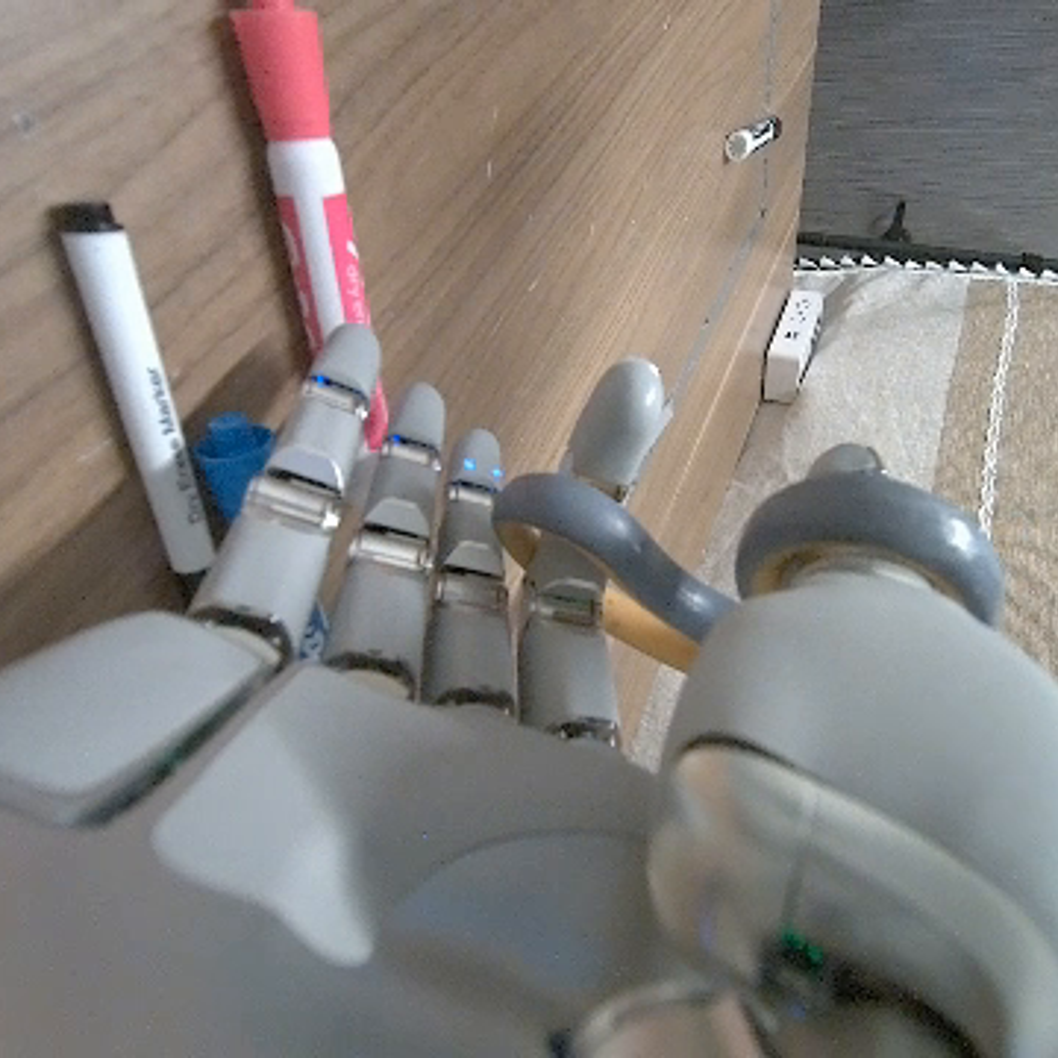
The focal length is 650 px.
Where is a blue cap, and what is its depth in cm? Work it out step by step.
Pixel: (233, 451)
Endpoints: (209, 491), (249, 422)
Apparent span = sqrt((249 - 209)^2 + (491 - 422)^2) = 80 px
Actual span ≈ 1.9 cm
Distance from the camera = focal length * actual span / apparent span = 650 * 1.9 / 80 = 15.4 cm
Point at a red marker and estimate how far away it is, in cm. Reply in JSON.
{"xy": [280, 39], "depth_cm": 14.5}
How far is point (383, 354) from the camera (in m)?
0.216
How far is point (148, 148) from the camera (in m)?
0.139
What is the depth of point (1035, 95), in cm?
159.4
